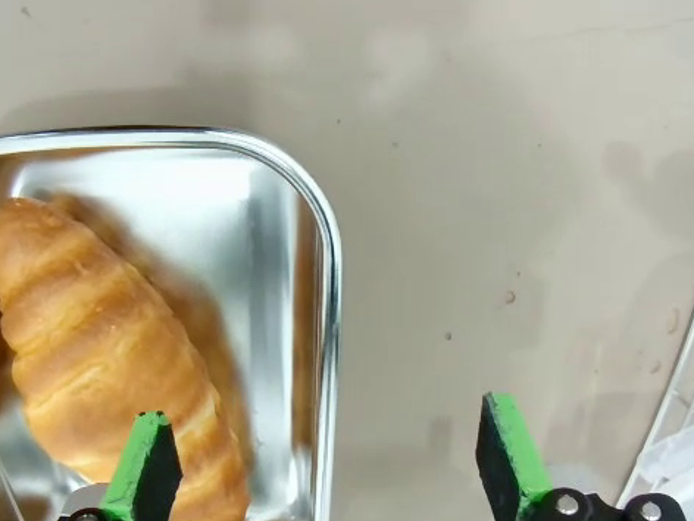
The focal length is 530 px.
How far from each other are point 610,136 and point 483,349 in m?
0.090

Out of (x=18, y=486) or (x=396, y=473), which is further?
(x=396, y=473)

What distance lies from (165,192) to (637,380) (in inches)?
7.92

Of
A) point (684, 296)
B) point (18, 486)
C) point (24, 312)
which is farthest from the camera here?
point (684, 296)

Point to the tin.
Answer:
(321, 267)

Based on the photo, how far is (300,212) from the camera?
170 millimetres

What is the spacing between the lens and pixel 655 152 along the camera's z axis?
6.62 inches

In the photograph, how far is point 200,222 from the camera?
0.170 m

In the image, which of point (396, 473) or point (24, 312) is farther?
point (396, 473)

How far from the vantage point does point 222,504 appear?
0.180 m

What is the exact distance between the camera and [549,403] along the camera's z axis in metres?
0.205

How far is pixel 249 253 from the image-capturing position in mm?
175

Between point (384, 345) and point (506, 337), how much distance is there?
46mm

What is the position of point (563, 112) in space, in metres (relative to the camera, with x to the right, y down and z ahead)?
(0.071, -0.049, 0.162)

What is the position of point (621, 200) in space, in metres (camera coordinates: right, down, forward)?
(0.098, -0.022, 0.174)

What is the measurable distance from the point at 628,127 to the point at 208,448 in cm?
18.1

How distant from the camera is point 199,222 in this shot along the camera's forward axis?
0.557ft

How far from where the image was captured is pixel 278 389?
0.195 metres
